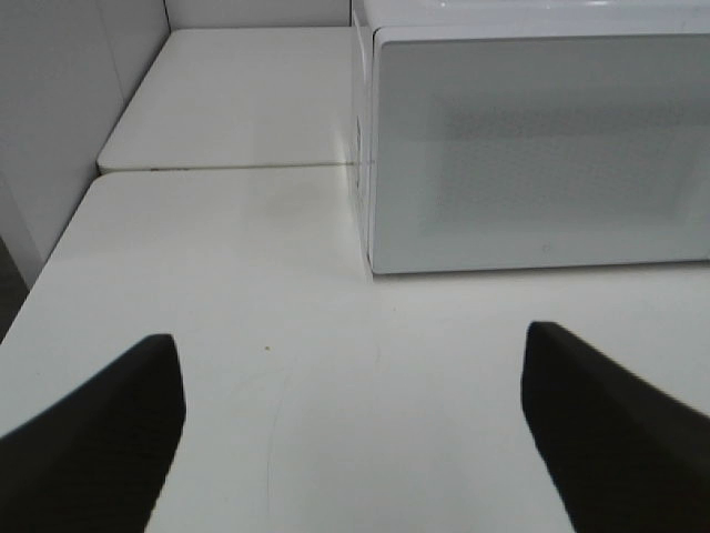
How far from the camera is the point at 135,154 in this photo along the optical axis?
791 millimetres

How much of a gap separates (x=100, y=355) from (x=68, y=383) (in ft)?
0.116

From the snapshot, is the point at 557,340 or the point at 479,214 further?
the point at 479,214

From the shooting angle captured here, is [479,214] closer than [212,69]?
Yes

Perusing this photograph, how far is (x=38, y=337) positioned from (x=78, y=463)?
1.695 feet

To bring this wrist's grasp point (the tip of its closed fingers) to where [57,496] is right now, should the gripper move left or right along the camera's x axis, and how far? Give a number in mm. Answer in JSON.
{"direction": "left", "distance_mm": 39}

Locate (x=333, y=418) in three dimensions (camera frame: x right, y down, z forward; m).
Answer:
(-0.016, 0.145, 0.452)

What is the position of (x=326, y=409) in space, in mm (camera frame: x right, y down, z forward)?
(-22, 139, 458)

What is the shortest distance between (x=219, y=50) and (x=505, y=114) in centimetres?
83.7

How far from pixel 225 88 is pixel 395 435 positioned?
0.736 metres

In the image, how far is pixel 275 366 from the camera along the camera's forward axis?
0.494 metres

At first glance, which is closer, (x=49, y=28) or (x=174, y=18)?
(x=49, y=28)

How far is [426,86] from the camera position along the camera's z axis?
0.435m

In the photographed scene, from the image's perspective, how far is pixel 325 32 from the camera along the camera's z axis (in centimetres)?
121.7

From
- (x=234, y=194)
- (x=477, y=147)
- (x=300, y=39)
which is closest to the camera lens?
(x=477, y=147)

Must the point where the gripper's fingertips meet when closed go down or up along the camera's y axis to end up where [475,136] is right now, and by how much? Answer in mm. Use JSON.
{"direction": "up", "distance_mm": 122}

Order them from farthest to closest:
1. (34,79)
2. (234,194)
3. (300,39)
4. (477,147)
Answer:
1. (300,39)
2. (234,194)
3. (34,79)
4. (477,147)

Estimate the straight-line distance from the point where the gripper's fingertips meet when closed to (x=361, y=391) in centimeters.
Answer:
36.5

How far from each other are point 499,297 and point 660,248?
17.2 centimetres

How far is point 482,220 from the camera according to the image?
52.6 centimetres

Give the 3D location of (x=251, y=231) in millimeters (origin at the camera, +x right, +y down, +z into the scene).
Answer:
(-122, -13, 655)

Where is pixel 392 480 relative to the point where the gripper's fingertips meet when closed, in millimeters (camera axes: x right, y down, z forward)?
(29, 145, 289)

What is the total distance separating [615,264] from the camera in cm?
59.7

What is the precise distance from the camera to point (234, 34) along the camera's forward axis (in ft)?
3.961

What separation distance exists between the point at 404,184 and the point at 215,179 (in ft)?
1.139

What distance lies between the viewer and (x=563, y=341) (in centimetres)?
10.7

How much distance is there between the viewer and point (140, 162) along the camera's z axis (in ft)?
2.540
